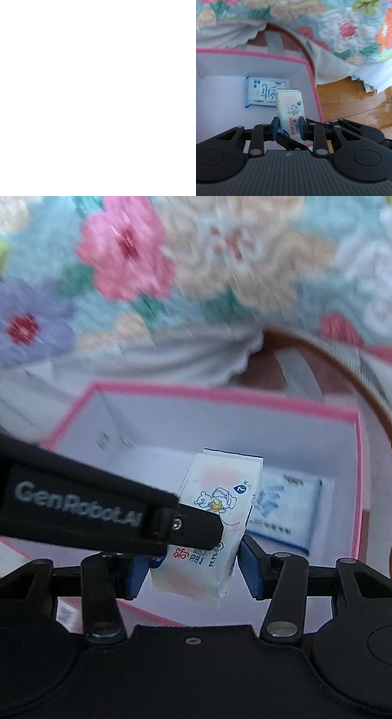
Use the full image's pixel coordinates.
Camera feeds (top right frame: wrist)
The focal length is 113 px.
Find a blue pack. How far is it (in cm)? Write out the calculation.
Position in the image: (262, 93)
Endpoints: (265, 78), (265, 106)
Span in pixels = 106 − 78 = 28 px
True span ≈ 7.7 cm
Depth = focal length × true span / span in pixels = 113 × 7.7 / 28 = 31.1 cm
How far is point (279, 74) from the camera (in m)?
0.322
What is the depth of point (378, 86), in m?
0.450
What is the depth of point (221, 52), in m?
0.189
